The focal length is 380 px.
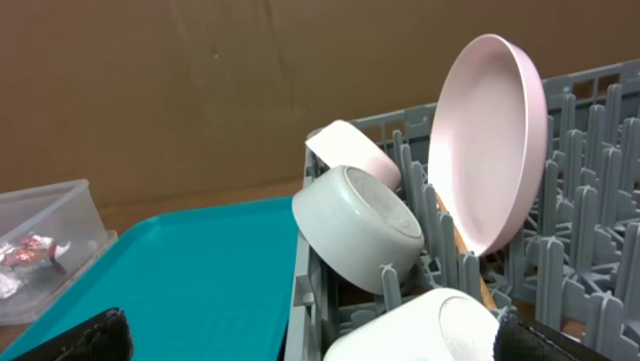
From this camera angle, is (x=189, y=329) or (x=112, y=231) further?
(x=112, y=231)

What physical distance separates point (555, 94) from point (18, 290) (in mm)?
764

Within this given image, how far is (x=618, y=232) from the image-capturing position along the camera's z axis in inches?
13.77

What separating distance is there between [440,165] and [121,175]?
0.595 meters

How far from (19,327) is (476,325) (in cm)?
51.9

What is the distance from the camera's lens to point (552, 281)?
0.826 ft

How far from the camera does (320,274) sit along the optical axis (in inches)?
10.98

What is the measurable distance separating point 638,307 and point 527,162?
0.430 ft

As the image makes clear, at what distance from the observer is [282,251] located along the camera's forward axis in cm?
46.7

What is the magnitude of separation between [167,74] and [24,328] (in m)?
0.405

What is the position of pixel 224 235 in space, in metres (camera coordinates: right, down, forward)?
(-0.135, 0.078, 0.536)

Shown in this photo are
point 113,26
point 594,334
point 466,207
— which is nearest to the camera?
point 594,334

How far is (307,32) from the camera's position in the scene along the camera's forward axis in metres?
0.563

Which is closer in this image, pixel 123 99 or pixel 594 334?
pixel 594 334

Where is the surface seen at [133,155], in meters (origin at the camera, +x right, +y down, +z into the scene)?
(-0.343, -0.046, 0.695)

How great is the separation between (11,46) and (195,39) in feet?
1.099

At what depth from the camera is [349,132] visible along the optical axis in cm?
40.0

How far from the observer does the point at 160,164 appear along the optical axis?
69.5 centimetres

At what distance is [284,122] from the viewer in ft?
2.058

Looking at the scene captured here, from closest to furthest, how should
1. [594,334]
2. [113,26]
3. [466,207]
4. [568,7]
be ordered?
[594,334]
[466,207]
[568,7]
[113,26]

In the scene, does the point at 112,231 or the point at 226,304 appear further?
the point at 112,231

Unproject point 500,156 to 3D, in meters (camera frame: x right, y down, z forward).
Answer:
(0.146, -0.019, 0.313)

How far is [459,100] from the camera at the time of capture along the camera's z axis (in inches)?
14.82
